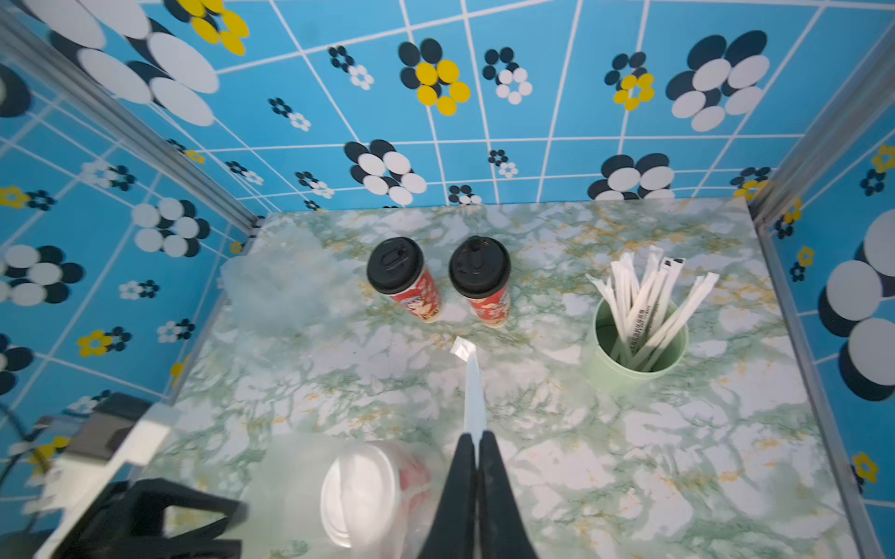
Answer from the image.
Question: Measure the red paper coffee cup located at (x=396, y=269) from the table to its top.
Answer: 18.0 centimetres

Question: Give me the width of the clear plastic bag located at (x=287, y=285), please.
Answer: 27.6 centimetres

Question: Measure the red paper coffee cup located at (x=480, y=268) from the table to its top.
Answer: 18.1 centimetres

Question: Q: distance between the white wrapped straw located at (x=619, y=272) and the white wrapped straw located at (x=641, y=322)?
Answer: 7.1 centimetres

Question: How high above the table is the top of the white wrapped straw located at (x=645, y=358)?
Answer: 22.0 centimetres

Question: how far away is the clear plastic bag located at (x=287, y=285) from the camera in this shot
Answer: 69.6 centimetres

